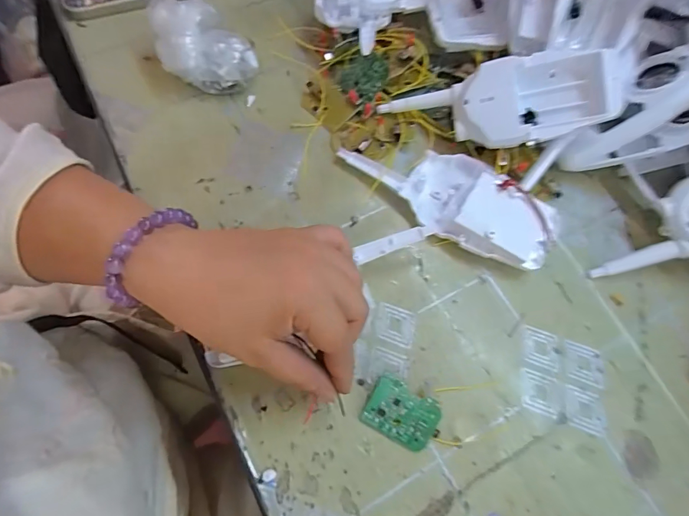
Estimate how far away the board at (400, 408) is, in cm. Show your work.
Endpoints: (368, 396), (435, 433)
True size ≈ 4.7 cm
Size in pixels = √((435 − 368)² + (433 − 396)²) = 77 px
Focal length ≈ 410 px
Depth = focal length × true size / size in pixels = 410 × 4.7 / 77 = 25.0 cm
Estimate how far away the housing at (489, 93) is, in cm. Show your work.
Endpoints: (378, 112), (631, 67)
True size ≈ 19.1 cm
Size in pixels = √((631 − 378)² + (112 − 67)²) = 257 px
Depth = focal length × true size / size in pixels = 410 × 19.1 / 257 = 30.5 cm
